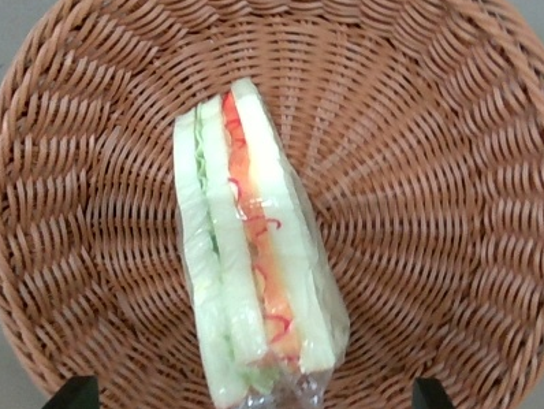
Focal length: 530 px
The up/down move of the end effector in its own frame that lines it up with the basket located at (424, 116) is 8.4 cm up.
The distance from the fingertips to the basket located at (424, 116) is 17.5 cm.
